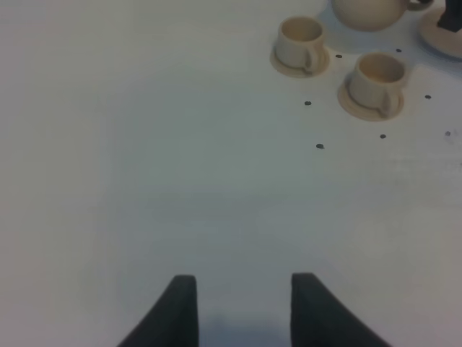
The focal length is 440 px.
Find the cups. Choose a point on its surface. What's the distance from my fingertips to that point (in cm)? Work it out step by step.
Where the fingertips would meet: pixel (247, 283), depth ≈ 12.4 cm
Cups: pixel (300, 43), depth ≈ 45.5 cm
Ahead = object depth - fingertip depth = 45.5 - 12.4 = 33.1 cm
Right of the fingertips ≈ 6.4 cm
Down from the fingertips ≈ -16.8 cm
Straight-line distance = sqrt(ahead^2 + right^2 + down^2) = sqrt(33.1^2 + 6.4^2 + (-16.8)^2) = 37.7 cm
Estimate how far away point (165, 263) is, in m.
0.347
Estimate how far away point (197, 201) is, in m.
0.380
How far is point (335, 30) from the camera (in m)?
0.520
